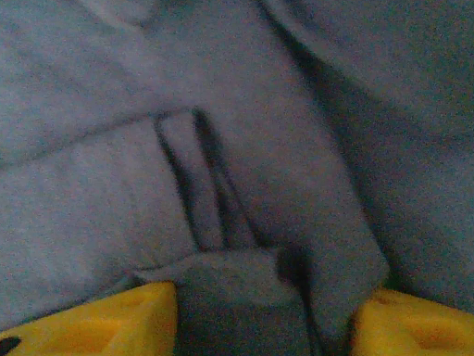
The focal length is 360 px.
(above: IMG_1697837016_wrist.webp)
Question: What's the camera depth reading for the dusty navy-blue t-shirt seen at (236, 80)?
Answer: It's about 8.2 cm away.

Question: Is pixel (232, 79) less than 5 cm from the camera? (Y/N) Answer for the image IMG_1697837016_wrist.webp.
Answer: N

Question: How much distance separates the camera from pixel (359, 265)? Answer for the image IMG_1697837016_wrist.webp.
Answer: 7.7 cm from the camera.

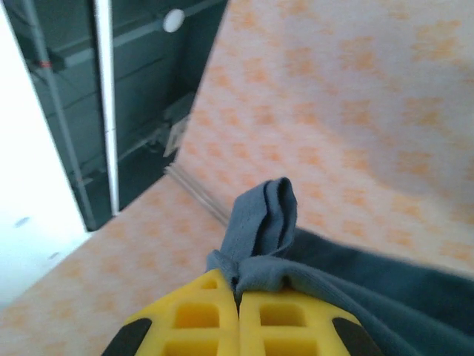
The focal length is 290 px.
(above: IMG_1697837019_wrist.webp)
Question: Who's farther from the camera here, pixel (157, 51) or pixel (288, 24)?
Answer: The more distant is pixel (157, 51).

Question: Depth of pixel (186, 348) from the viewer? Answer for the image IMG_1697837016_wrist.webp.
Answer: It's 9.0 cm away.

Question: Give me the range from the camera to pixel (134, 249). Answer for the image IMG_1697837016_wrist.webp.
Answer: It's roughly 8.9 cm from the lens.

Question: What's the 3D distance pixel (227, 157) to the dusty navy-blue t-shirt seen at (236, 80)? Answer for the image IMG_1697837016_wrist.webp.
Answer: The distance is about 1.8 cm.

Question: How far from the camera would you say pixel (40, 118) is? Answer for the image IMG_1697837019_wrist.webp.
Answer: I'd estimate 237.5 cm.

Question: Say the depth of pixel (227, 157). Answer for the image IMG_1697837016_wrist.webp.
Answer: It's roughly 8.4 cm from the lens.

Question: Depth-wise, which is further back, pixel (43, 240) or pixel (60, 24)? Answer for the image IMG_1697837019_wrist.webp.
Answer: Pixel (43, 240) sits farther back.

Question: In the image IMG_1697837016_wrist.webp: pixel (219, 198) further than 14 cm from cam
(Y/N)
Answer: N

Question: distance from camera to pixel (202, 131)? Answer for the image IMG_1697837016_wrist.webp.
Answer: Estimated at 8.4 cm.

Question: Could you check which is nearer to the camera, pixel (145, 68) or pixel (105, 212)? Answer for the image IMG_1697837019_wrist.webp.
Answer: pixel (145, 68)

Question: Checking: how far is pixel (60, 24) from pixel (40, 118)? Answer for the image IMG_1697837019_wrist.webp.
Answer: About 77.0 cm.

